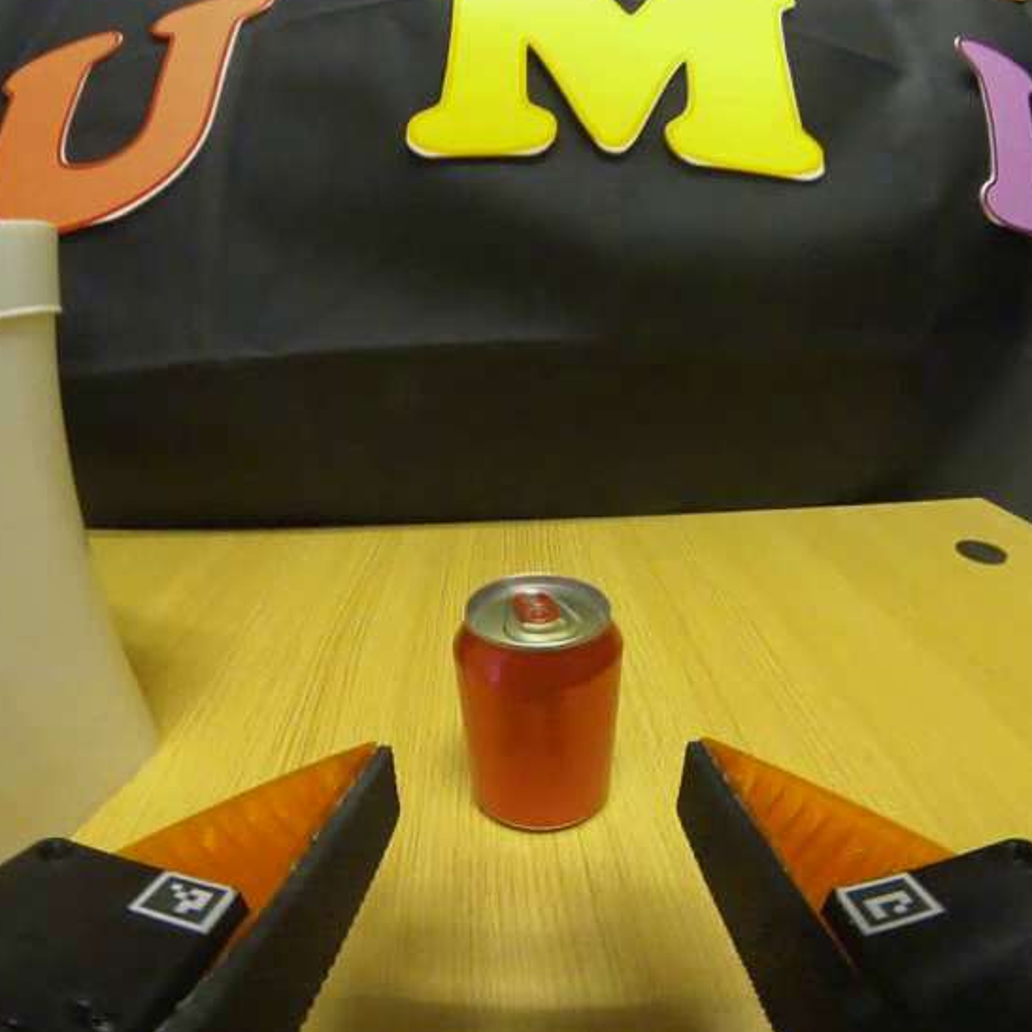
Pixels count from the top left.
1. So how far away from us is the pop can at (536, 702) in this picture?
approx. 193mm
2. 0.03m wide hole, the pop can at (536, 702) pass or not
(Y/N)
N
